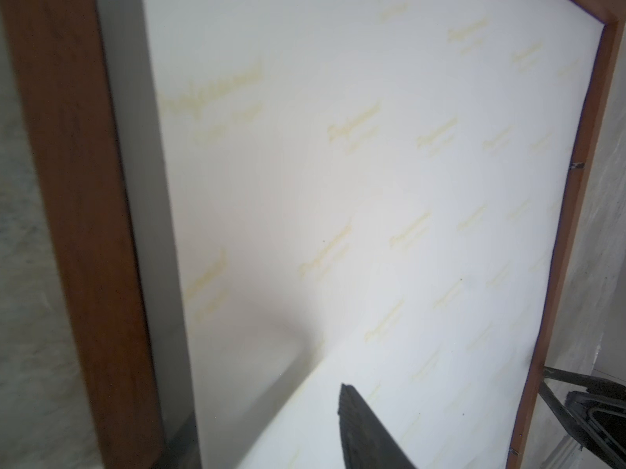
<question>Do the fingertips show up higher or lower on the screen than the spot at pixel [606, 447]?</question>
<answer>The fingertips are higher in the shot.</answer>
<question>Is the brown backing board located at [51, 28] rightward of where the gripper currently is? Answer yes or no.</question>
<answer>no</answer>
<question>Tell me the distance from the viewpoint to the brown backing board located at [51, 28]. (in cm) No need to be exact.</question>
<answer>Somewhere near 6 cm.</answer>
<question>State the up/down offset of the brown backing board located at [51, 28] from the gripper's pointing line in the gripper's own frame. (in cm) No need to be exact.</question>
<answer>Target offset 10 cm up.</answer>
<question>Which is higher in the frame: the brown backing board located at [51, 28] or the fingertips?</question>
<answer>In the frame, the brown backing board located at [51, 28] appears higher than the fingertips.</answer>
